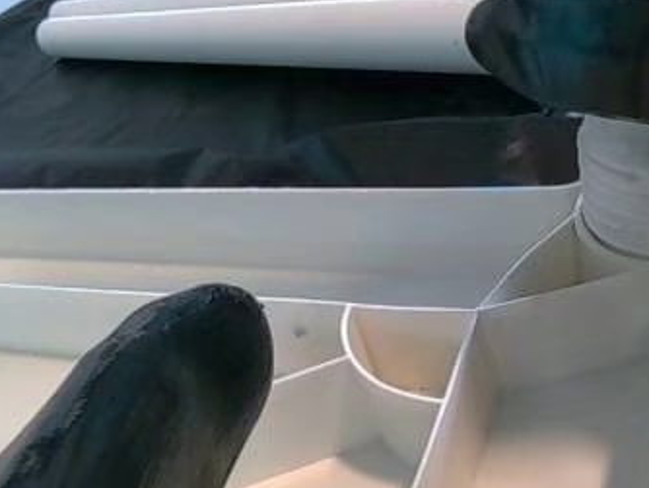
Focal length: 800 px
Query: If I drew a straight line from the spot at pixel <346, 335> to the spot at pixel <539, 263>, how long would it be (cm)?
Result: 5.4 centimeters
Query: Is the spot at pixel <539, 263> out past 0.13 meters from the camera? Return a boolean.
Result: True
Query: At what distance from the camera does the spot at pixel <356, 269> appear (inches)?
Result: Maybe 10.6 inches.
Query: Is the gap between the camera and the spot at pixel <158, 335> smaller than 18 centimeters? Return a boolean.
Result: True
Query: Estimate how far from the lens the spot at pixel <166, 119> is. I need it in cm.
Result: I'd estimate 40.2 centimeters.
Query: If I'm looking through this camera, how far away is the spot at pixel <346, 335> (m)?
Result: Roughly 0.201 meters from the viewpoint.
